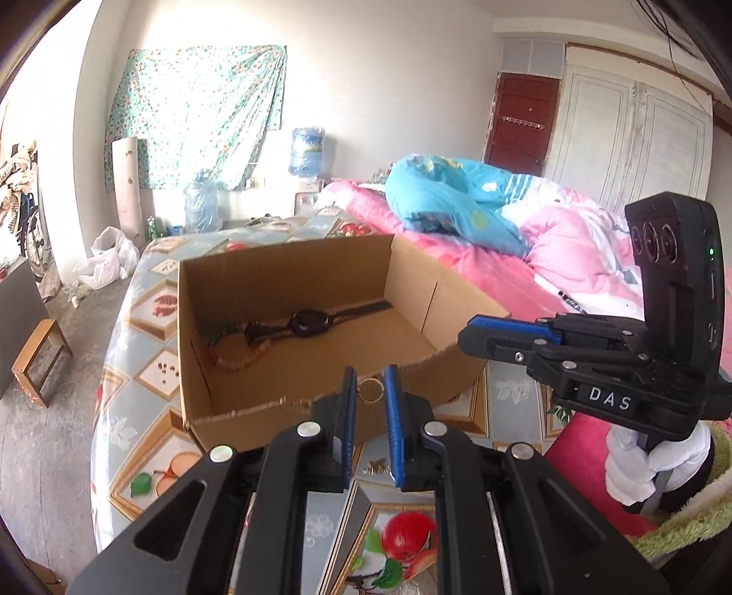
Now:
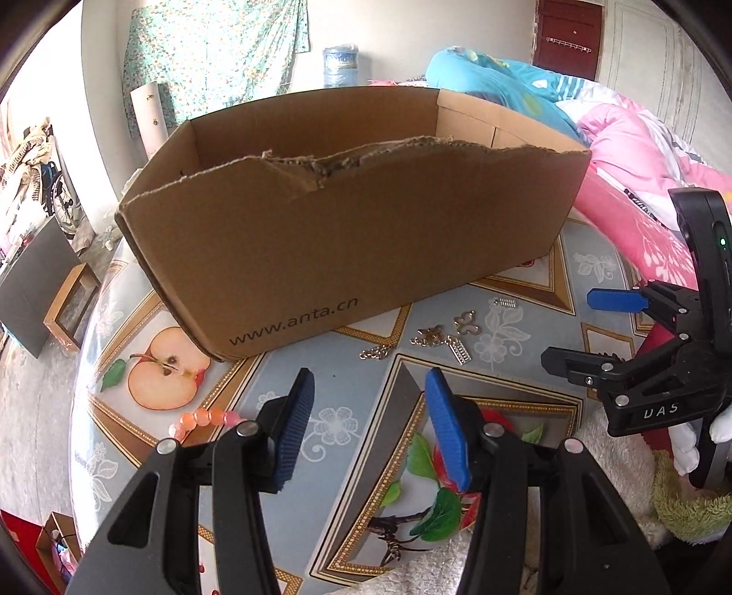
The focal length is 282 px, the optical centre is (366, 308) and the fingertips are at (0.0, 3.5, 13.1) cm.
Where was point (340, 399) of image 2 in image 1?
[320, 510]
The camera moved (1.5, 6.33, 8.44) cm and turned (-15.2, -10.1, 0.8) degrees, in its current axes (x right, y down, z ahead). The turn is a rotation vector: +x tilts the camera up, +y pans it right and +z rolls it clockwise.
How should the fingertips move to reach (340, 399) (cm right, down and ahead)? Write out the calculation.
In image 1: (320, 510)
Lens distortion: too large to triangulate
Depth ~ 14.5 cm
Right of the camera ~ -1.4 cm
Down from the camera ~ 4.9 cm
Offset = (right, down, depth) - fingertips = (-1.4, 4.9, 14.5) - (0.0, 3.5, 13.1) = (-1.4, 1.4, 1.4) cm
Between the fingers? maybe
